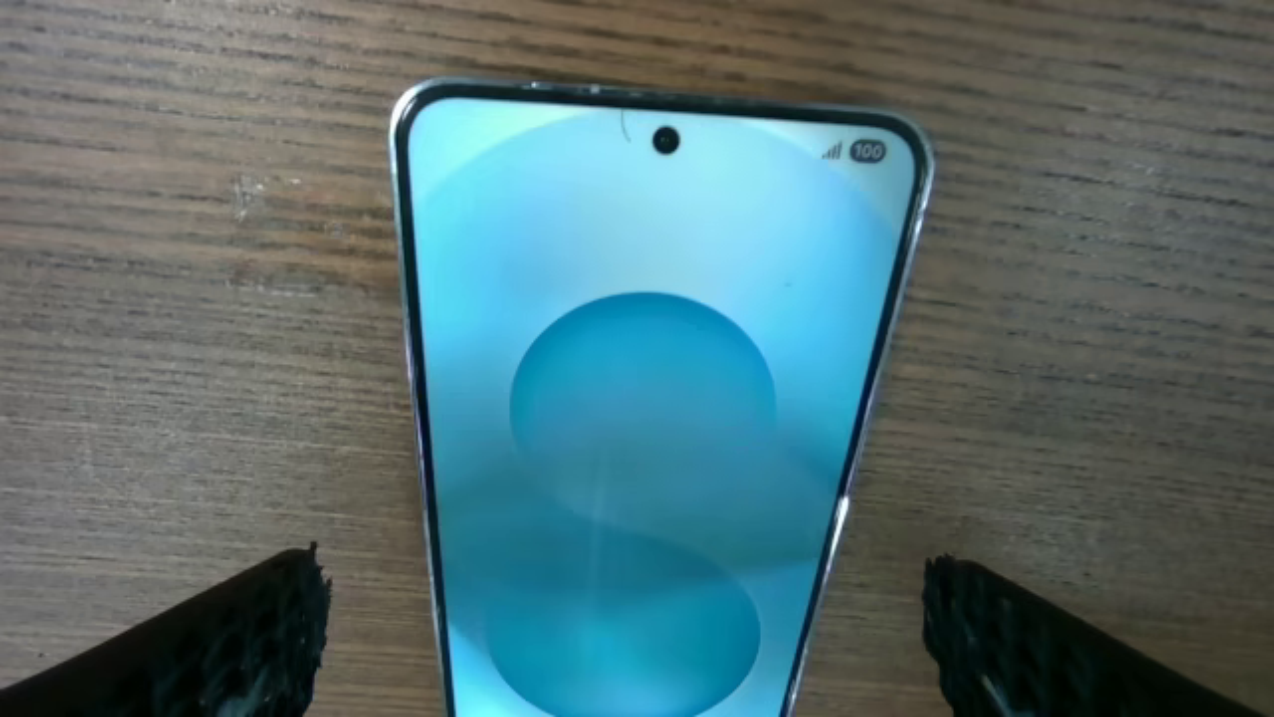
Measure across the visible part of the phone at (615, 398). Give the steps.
Real span ~ 7.2 cm
Edges: (415, 398), (870, 398)
Span in the image = 870 - 415 = 455 px
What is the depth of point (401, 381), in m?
0.107
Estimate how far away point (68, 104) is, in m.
0.088
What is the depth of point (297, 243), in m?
0.097
